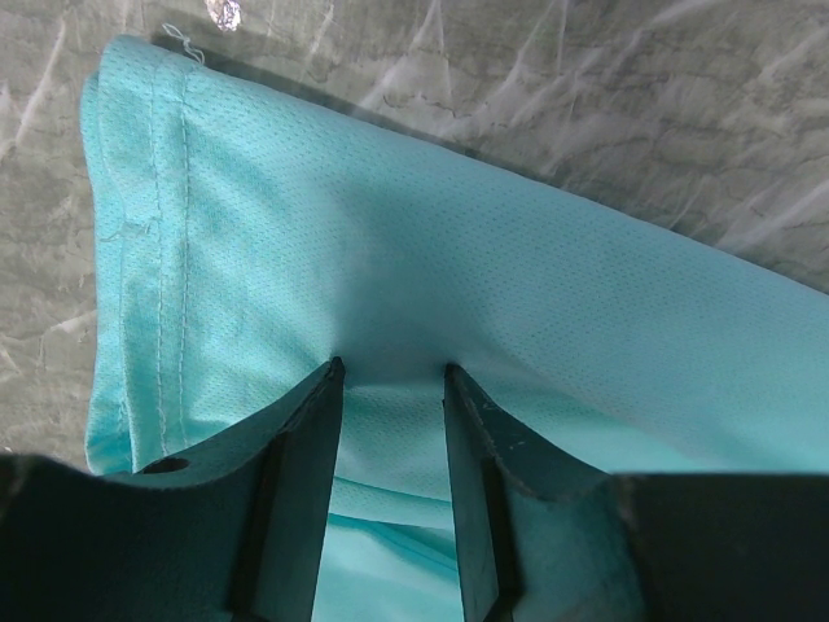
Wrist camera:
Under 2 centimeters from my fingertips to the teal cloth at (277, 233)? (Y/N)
N

